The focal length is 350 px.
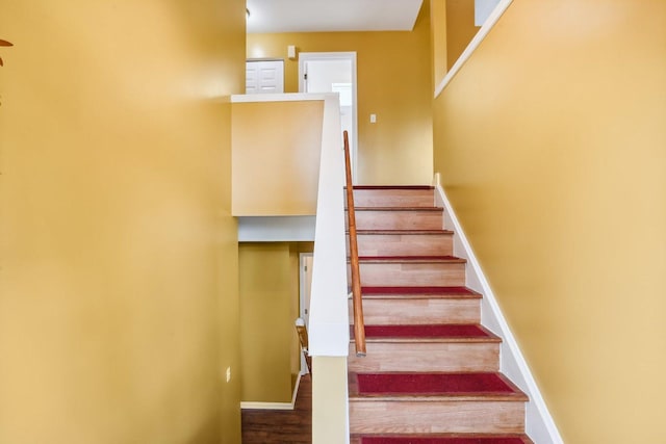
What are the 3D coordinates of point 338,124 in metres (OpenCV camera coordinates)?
(0.04, -0.65, 2.29)

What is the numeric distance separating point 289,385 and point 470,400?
3.40 meters

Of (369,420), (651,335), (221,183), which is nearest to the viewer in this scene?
(651,335)

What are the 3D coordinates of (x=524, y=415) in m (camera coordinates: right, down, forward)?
(0.93, 0.94, 1.68)

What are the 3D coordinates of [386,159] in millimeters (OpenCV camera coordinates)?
(752, -876, 4859)

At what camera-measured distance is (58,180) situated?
1.18 metres

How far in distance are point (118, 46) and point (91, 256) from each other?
0.89 m

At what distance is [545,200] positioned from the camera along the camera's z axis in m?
1.54

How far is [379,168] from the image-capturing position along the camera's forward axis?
16.0 ft

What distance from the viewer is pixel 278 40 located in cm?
488

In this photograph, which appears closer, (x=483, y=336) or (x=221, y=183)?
(x=483, y=336)

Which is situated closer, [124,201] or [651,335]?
[651,335]

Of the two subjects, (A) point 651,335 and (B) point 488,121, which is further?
(B) point 488,121

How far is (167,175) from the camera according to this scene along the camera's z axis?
1900 millimetres

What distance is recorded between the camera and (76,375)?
125 centimetres

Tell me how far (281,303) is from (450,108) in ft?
10.1

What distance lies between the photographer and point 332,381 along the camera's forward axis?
1.19m

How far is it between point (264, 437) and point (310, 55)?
4945 mm

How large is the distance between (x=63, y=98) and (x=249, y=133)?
184 centimetres

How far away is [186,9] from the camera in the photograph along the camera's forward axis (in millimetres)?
2105

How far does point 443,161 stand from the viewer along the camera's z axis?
3.16m

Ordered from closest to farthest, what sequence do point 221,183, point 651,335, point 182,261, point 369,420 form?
point 651,335, point 369,420, point 182,261, point 221,183

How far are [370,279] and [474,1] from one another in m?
2.86
